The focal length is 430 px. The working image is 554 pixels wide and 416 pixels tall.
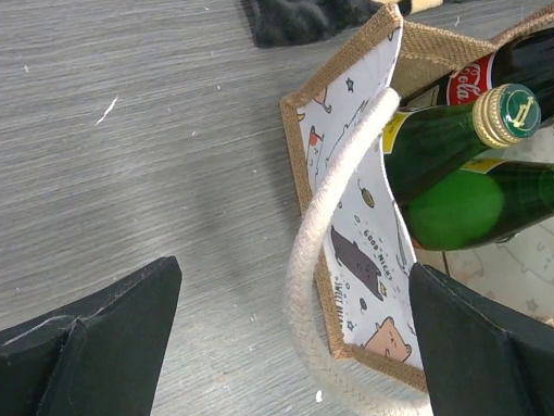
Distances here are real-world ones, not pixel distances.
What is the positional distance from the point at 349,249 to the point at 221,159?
0.395ft

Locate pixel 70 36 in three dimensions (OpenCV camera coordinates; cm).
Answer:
(-14.4, -12.0, 30.7)

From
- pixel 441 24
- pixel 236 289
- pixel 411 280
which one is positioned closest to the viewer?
pixel 411 280

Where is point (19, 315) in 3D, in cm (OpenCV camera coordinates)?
(-16.6, 6.9, 27.9)

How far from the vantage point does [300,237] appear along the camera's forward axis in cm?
14.7

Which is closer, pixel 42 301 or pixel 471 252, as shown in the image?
pixel 42 301

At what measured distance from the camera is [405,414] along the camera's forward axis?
143 millimetres

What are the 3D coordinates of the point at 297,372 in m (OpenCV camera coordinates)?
(0.016, 0.130, 0.333)

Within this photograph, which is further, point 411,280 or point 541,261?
point 541,261

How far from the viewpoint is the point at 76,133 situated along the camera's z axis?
0.301m

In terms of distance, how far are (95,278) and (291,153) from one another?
0.173 metres

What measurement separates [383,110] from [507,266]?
217mm

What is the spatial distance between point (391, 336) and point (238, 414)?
0.431 feet

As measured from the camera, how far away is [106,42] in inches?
12.36

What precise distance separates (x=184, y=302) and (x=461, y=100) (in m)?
0.231

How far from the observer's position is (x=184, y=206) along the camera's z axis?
0.319m

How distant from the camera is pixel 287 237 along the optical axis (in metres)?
0.341

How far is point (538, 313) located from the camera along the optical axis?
29.2cm

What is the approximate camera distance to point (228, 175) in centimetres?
33.2

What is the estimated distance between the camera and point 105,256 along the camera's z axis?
0.299 meters

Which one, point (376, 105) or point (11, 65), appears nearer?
point (376, 105)

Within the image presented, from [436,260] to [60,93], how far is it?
33.0cm

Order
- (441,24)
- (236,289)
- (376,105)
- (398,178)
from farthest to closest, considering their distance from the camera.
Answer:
(441,24) → (236,289) → (398,178) → (376,105)
